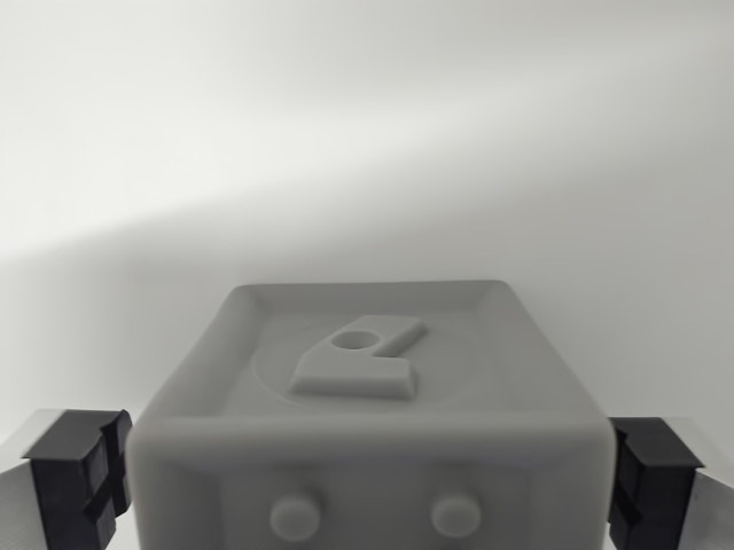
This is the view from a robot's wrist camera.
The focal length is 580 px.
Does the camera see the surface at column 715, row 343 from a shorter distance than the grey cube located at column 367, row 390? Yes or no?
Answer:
No
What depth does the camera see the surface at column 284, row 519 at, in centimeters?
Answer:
About 6.9 centimeters.
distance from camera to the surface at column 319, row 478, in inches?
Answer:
Roughly 2.7 inches from the viewpoint.
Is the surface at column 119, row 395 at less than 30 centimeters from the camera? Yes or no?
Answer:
Yes
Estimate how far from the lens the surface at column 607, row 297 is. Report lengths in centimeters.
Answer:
Its depth is about 11.4 centimeters.
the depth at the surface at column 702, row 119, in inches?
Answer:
Looks like 4.1 inches.
